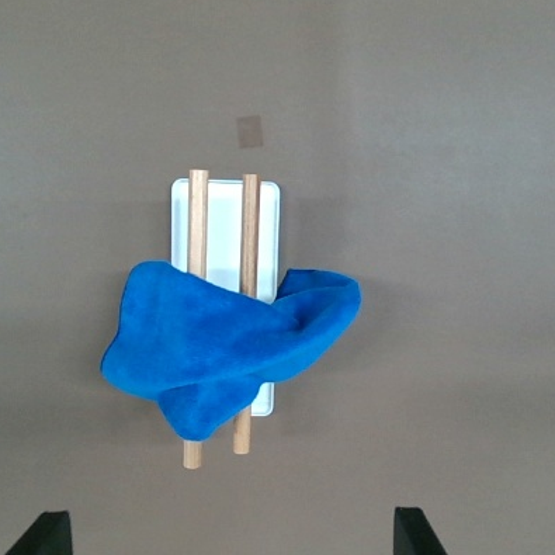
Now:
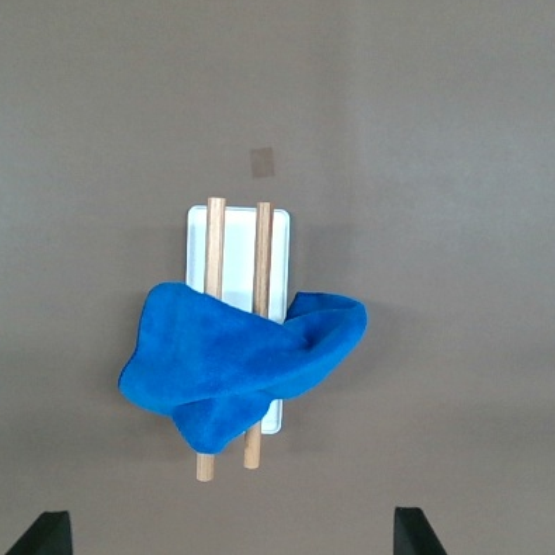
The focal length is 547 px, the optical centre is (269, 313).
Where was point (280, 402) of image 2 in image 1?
[271, 385]
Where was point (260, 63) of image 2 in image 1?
[246, 24]
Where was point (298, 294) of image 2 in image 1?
[289, 271]
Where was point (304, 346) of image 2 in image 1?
[294, 327]
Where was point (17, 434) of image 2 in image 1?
[0, 420]
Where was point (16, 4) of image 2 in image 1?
out of view
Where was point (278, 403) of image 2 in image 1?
[269, 386]
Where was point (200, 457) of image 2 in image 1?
[186, 444]
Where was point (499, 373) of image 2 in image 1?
[498, 351]
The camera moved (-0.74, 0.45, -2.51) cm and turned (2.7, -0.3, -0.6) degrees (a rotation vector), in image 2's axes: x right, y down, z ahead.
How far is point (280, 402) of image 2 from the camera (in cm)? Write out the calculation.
Same point in image 1: (271, 385)
Lens distortion: small
With the camera's turn undone = (271, 385) rotated by (-2.7, 0.3, 0.6) degrees = (273, 411)
Disparity in y = 411 - 402 = 9 px, too small to triangulate
Depth by eye ≈ 59.2 cm
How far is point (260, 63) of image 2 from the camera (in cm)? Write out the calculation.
Same point in image 1: (246, 24)
Lens distortion: small
With the camera's turn undone = (246, 24) rotated by (-2.7, 0.3, 0.6) degrees = (252, 56)
Disparity in x = 252 - 260 = -8 px, too small to triangulate
Depth by eye ≈ 55.6 cm
